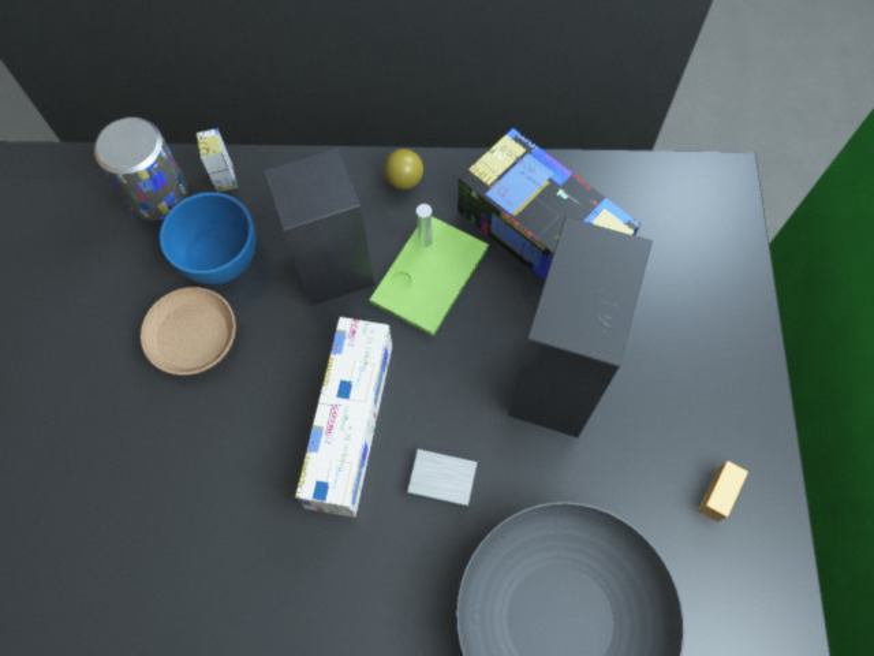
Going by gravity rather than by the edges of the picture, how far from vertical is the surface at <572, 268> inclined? 90°
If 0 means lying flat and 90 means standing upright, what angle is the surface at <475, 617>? 46°
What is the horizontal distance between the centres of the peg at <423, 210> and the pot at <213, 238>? 10 inches
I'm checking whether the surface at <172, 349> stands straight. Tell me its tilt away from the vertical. 90°
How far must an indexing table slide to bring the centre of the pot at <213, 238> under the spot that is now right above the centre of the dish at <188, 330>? 4 inches
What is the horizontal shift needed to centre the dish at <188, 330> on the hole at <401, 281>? 10 inches
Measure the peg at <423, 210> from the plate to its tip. 3 inches
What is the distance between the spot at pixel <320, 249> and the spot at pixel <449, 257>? 7 inches
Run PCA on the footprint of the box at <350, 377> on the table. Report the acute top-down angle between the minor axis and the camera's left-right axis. 11°
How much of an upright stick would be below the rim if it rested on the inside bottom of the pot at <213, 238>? 2 inches
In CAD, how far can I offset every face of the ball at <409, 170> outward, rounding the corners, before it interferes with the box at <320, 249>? 3 inches
